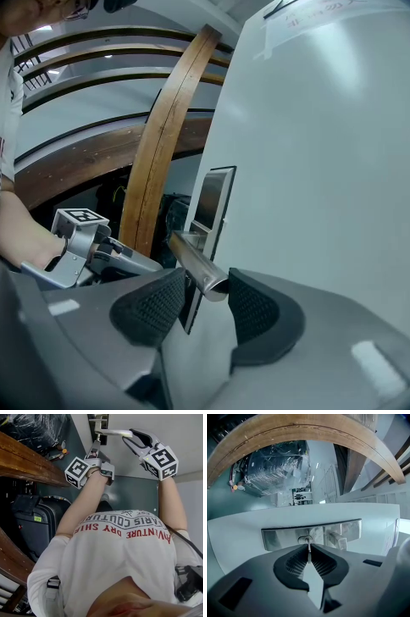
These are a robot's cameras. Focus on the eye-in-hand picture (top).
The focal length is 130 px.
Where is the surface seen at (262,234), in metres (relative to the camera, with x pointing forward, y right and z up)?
(0.126, 0.061, -0.031)

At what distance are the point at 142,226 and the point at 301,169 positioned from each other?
23.15 inches

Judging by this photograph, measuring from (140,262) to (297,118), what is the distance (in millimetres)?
286

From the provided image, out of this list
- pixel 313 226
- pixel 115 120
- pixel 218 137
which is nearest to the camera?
pixel 313 226

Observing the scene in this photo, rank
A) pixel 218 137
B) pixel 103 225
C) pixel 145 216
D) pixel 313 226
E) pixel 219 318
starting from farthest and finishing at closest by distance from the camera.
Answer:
1. pixel 145 216
2. pixel 218 137
3. pixel 103 225
4. pixel 219 318
5. pixel 313 226

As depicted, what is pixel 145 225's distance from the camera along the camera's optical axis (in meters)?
0.546

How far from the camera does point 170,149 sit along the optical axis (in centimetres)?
55.0

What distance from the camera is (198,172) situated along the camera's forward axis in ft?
0.957

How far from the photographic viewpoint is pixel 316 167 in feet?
0.293

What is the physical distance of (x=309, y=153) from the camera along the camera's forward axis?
0.313 ft

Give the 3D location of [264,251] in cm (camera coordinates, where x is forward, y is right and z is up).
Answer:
(12.0, 6.1, -4.8)

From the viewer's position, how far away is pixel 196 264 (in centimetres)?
11.9

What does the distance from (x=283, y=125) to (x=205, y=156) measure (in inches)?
7.10

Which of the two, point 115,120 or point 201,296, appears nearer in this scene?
point 201,296

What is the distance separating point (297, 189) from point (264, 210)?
0.042 m

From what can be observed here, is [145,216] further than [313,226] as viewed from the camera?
Yes

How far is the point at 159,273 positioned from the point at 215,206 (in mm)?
124

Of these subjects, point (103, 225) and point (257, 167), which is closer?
point (257, 167)

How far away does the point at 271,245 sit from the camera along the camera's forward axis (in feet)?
0.375

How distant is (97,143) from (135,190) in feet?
1.083

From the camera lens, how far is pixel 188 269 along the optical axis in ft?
0.397

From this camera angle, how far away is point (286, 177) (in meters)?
0.115

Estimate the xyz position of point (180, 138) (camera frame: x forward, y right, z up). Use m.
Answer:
(0.711, -0.145, 0.396)
